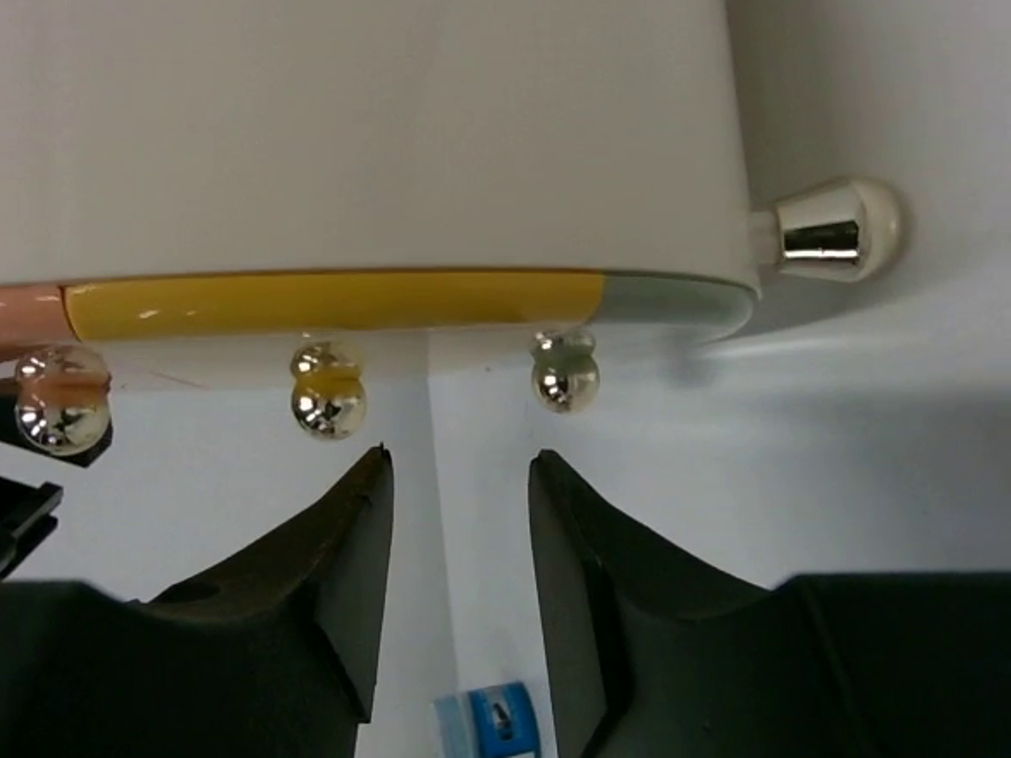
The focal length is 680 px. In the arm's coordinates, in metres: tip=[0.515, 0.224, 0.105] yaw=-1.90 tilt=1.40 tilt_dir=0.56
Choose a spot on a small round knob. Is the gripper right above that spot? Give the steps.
Small round knob: at (566, 379)
Going straight down, the gripper lands at: (884, 428)
Offset right in the image: about -0.063 m
Offset up in the image: about 0.004 m
Image right, in the arm's axes = (cos(yaw), sin(yaw)) = (cos(-1.90), sin(-1.90)) = (-0.323, -0.946)
Image up, in the arm's axes = (-sin(yaw), cos(yaw)) = (0.946, -0.323)
Move = offset right * image right + offset up * image up = -0.063 * (-0.323, -0.946) + 0.004 * (0.946, -0.323) = (0.024, 0.058) m
Target = tip + move = (0.515, 0.224) + (0.024, 0.058) = (0.539, 0.282) m
Distance to move = sqrt(0.024^2 + 0.058^2) = 0.063 m
Lined up (within 0.02 m)? 0.063 >= 0.02, so no
